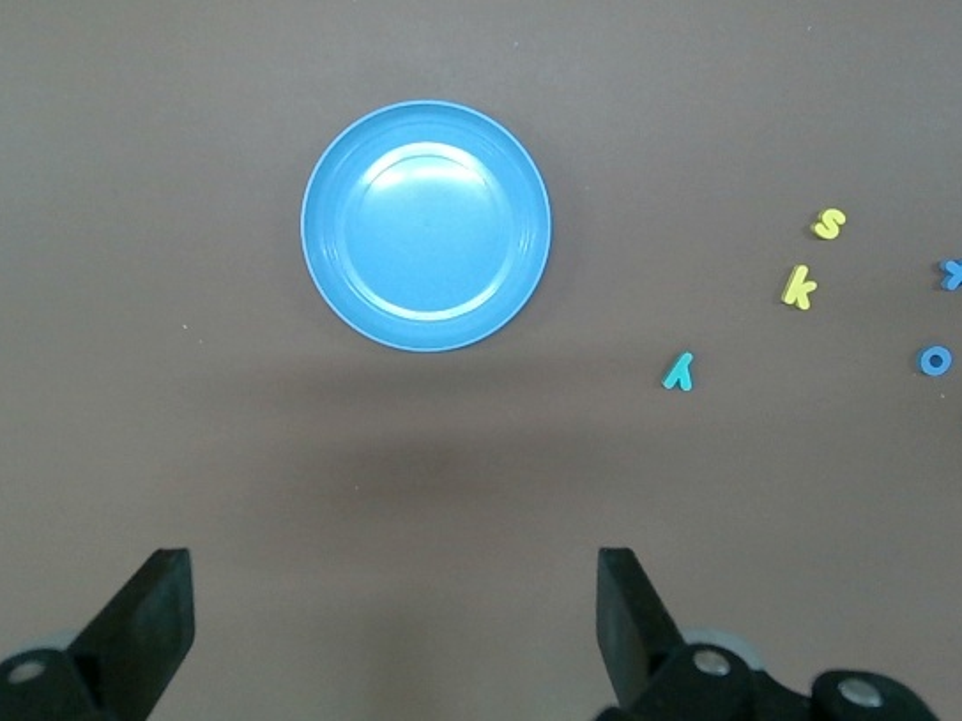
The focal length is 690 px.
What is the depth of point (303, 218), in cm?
54.0
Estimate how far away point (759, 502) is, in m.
0.592
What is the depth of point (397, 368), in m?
0.581
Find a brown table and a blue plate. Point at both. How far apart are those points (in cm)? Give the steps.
Brown table: at (82, 315), depth ≈ 58.0 cm
Blue plate: at (345, 288), depth ≈ 56.0 cm
Offset in the image plane ≈ 22.9 cm
Depth offset = 58.0 − 56.0 = 2.0 cm
Distance = √(offset in the image plane² + depth offset²) = √(22.9² + 2.0²) = 23.0 cm
